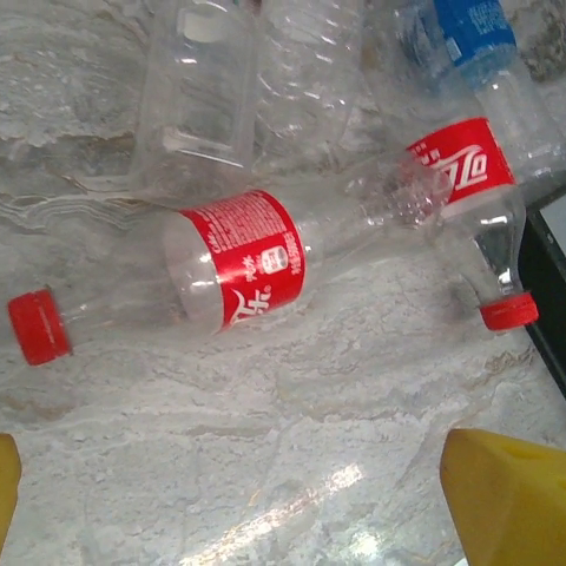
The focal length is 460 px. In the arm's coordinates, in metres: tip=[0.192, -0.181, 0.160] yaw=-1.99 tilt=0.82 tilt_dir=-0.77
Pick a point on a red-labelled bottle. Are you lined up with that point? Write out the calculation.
Red-labelled bottle: at (245, 262)
Spot straight below the gripper: (124, 442)
Error right in the image ≈ 0.039 m
Error up in the image ≈ 0.075 m
Image right, in the arm's axes = (cos(yaw), sin(yaw)) = (cos(-1.99), sin(-1.99)) = (-0.407, -0.913)
Image up, in the arm's axes = (-sin(yaw), cos(yaw)) = (0.913, -0.407)
Move = error right × image right + error up × image up = 0.039 × (-0.407, -0.913) + 0.075 × (0.913, -0.407) = (0.053, -0.066) m
Goal = tip + move = (0.192, -0.181) + (0.053, -0.066) = (0.245, -0.247) m
Length of the move = √(0.053² + (-0.066)²) = 0.085 m
Lined up (within 0.02 m)? 0.085 ≥ 0.02, so no
